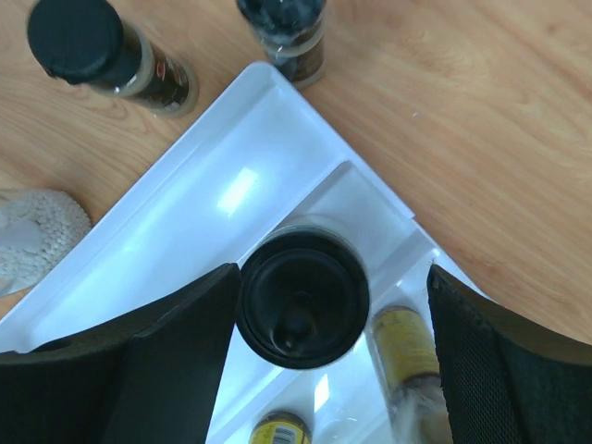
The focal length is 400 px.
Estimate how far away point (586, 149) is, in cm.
28.5
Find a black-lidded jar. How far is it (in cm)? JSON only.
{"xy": [92, 50], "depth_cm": 17.3}
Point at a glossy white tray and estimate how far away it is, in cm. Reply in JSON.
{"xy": [261, 168], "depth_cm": 28.1}
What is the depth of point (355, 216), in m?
0.284
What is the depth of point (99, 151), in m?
0.279
